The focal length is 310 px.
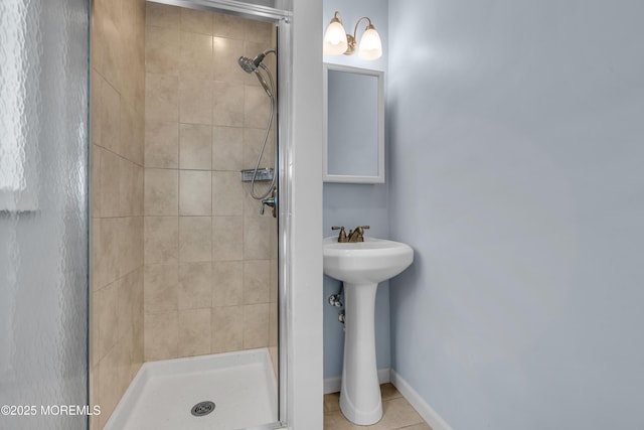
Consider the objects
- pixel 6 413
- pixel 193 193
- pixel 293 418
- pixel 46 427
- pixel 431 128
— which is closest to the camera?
pixel 6 413

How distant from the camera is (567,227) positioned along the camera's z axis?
856 millimetres

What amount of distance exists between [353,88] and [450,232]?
956 mm

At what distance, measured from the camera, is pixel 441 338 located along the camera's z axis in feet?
4.48

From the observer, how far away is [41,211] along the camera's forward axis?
2.14 ft

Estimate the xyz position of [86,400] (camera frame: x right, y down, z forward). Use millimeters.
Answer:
(-643, 505, 837)

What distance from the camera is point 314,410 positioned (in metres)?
1.23

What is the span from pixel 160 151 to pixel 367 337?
1.52m

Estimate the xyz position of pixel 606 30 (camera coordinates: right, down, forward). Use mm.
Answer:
(709, -459, 765)

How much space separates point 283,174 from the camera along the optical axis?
51.4 inches

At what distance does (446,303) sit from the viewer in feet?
4.39

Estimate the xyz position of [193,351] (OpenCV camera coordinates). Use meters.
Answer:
(-0.76, 0.81, 1.82)

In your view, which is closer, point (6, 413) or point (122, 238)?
point (6, 413)

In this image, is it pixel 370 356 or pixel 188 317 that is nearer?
pixel 370 356

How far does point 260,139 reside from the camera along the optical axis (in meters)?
1.72

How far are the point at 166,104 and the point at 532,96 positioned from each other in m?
1.76

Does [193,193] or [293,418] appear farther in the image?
[193,193]

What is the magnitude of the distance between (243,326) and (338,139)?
4.16 ft

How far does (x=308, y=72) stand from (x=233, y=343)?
158 centimetres

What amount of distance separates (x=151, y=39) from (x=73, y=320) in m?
1.59

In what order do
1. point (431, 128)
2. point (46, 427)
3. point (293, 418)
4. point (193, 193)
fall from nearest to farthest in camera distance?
point (46, 427), point (293, 418), point (431, 128), point (193, 193)

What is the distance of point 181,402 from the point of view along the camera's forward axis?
5.06 feet

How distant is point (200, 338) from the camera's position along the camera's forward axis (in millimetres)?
1841
